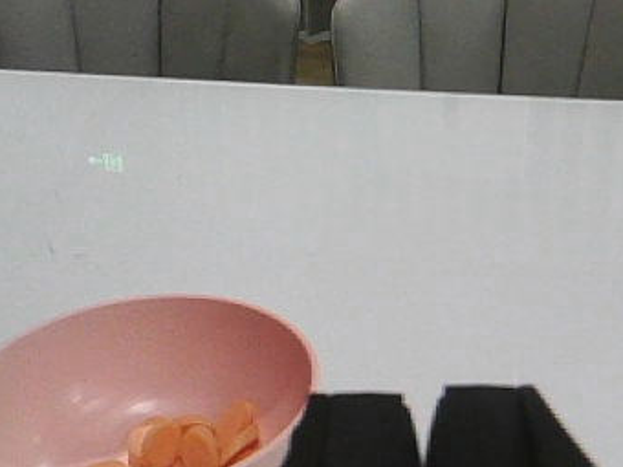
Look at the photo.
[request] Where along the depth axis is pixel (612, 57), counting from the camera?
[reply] 120.3 centimetres
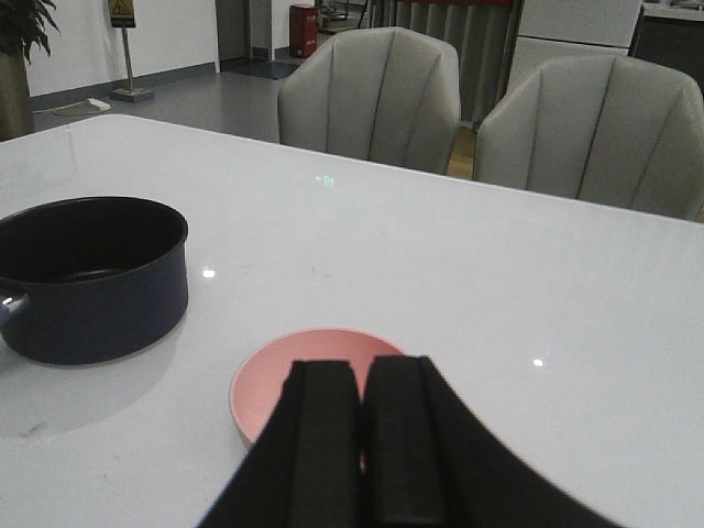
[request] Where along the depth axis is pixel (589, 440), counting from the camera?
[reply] 41.8 centimetres
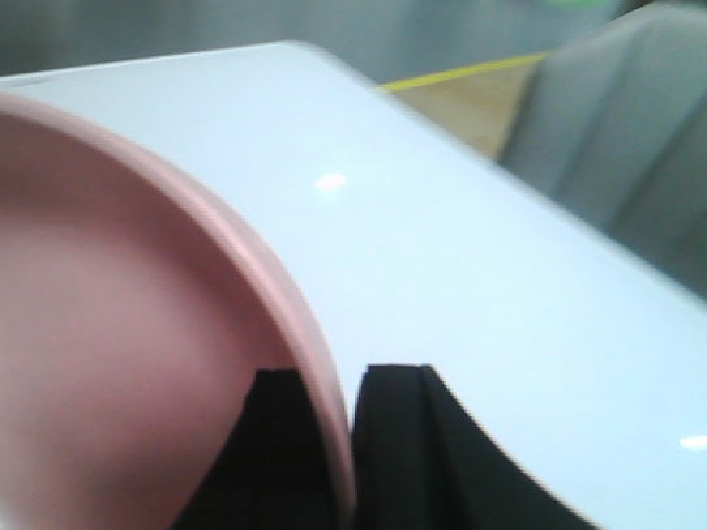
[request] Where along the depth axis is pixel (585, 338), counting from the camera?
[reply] 57.1 centimetres
